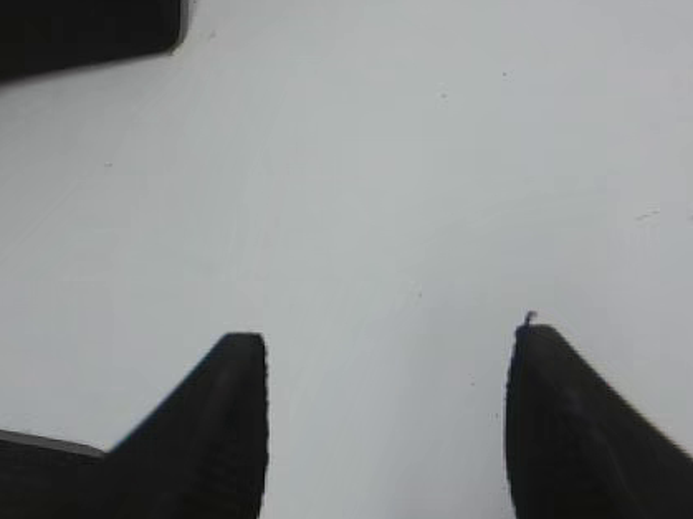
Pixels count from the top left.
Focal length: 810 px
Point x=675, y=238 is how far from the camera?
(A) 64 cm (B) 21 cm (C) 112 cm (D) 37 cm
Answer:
D
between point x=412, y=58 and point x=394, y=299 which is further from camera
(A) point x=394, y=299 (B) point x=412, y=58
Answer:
B
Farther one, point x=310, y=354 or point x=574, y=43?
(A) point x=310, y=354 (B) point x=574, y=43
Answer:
B
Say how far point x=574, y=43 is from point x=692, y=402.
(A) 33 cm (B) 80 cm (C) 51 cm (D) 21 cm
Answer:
D
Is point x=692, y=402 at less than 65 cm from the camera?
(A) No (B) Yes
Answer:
B
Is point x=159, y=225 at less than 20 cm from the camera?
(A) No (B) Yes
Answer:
A
